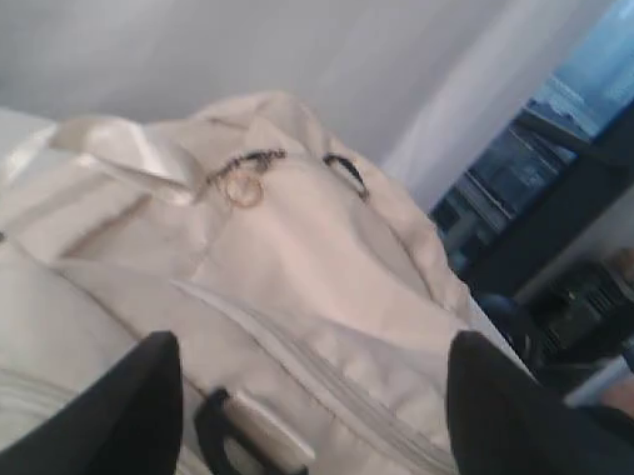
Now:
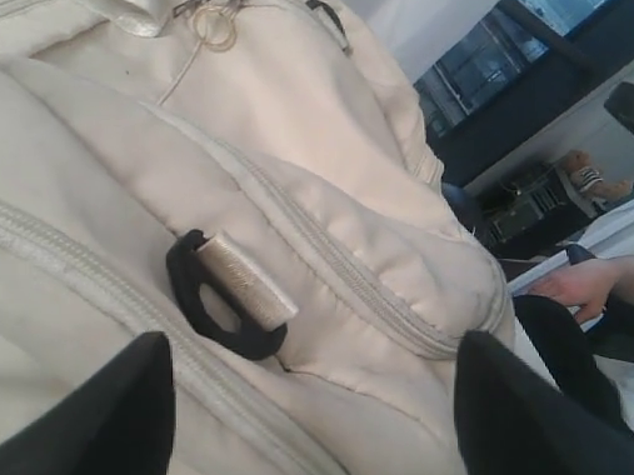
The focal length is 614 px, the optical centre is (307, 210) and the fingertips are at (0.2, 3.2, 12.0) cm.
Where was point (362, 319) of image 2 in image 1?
[382, 455]
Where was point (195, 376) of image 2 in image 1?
out of view
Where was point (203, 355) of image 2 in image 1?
out of view
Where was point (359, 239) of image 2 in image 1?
[374, 379]
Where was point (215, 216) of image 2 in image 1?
[237, 374]
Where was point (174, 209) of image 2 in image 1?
[201, 371]
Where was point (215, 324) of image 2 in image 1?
[239, 474]
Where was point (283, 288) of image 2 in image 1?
[301, 433]
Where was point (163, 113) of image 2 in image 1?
[192, 287]
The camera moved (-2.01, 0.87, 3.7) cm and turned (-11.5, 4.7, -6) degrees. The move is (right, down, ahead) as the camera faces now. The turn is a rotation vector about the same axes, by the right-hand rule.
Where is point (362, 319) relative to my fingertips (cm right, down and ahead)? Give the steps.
Match in image 1: (382, 455)
Lens distortion: small
With the camera's turn undone = (382, 455) rotated by (11.5, -4.7, 6) degrees = (310, 324)
Parallax in x = 310 - 362 = -52 px
Pixels from centre = 310 - 307 = 3 px
Depth = (focal length · move right - pixels from centre · move ahead) / parallax = (614 · (-2.01) - 3 · 3.7) / (-52) = (-1234.14 - 11.1) / (-52) = -1245.24 / (-52) = 23.9 cm
Right of the camera = (x - centre x) · depth / focal length = (362 - 307) · 23.9 / 614 = 2.1 cm
Down from the camera = (y - centre y) · depth / focal length = (319 - 210) · 23.9 / 614 = 4.2 cm
Offset = (right, down, depth) - fingertips = (2.1, 4.2, 23.9) - (0.2, 3.2, 12.0) = (1.9, 1.0, 11.9) cm
Between the fingers? no
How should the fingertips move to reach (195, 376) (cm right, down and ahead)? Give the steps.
Match in image 1: out of view, so can't triangulate
Depth ≈ 16.4 cm
Right of the camera = (x - centre x) · depth / focal length = (195 - 307) · 16.4 / 614 = -3.0 cm
Down from the camera = (y - centre y) · depth / focal length = (376 - 210) · 16.4 / 614 = 4.4 cm
Offset = (right, down, depth) - fingertips = (-3.0, 4.4, 16.4) - (0.2, 3.2, 12.0) = (-3.2, 1.2, 4.4) cm
Between the fingers? no
